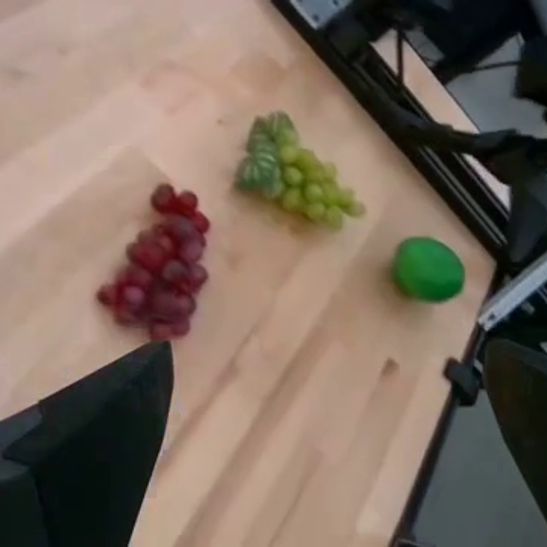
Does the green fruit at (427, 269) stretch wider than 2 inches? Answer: Yes
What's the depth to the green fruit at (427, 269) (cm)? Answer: 51.9
